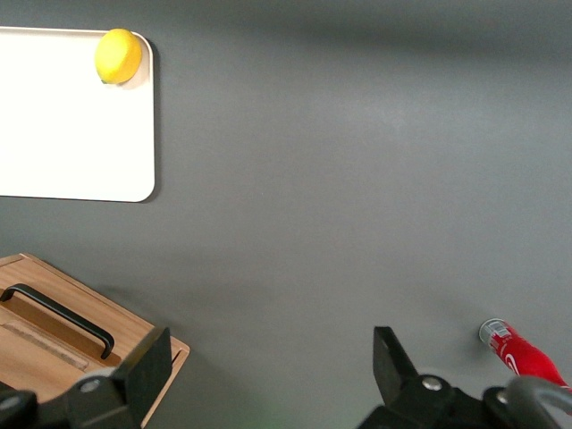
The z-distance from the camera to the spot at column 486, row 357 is 0.609 meters.
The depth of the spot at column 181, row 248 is 0.583 meters.
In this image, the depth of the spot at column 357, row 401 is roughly 0.627 meters.
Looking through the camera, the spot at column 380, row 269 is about 0.585 meters away.
